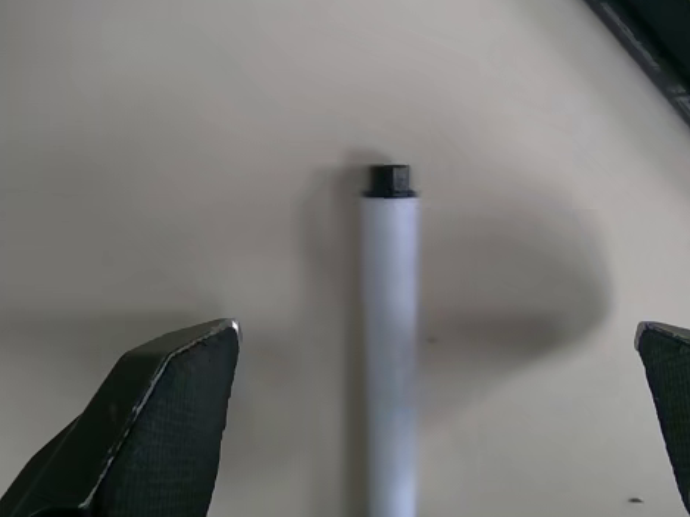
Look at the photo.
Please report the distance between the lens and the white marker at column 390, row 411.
0.104 metres from the camera.
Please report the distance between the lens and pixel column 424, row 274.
0.102 metres from the camera.
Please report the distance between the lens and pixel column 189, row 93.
0.099 metres from the camera.
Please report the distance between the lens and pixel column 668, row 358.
0.084 metres from the camera.
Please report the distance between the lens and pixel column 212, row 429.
0.085 metres from the camera.
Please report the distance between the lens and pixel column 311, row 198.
0.102 metres from the camera.
